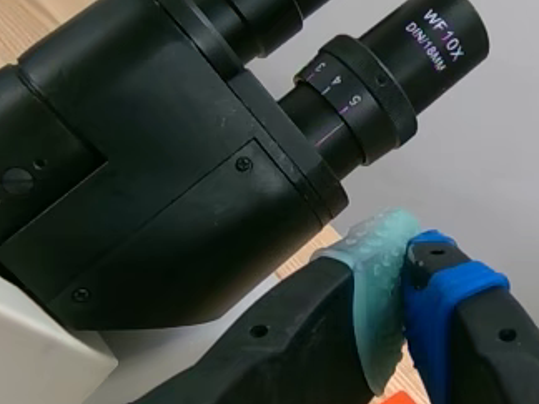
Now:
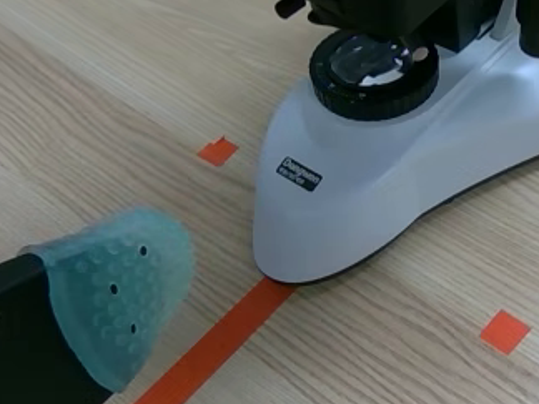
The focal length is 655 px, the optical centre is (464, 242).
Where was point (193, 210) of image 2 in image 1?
out of view
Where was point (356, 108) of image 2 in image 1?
out of view
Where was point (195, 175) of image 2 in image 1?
out of view
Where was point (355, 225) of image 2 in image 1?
out of view
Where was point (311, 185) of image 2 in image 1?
out of view
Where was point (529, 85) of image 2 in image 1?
out of view
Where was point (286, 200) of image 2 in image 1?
out of view
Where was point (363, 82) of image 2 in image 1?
out of view
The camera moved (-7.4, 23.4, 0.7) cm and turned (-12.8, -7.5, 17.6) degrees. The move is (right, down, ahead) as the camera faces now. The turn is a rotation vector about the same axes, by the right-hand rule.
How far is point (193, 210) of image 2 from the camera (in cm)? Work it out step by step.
In image 1: out of view, so can't triangulate
Depth by eye ≈ 37.6 cm
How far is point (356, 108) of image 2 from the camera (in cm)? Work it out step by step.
In image 1: out of view, so can't triangulate
Depth by eye ≈ 31.2 cm
